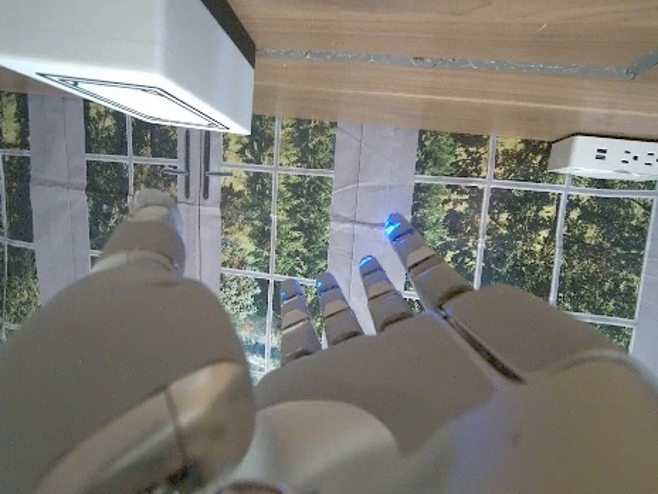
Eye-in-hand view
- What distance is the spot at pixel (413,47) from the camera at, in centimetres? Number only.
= 28
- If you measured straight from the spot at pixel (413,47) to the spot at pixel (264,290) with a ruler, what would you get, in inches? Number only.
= 19
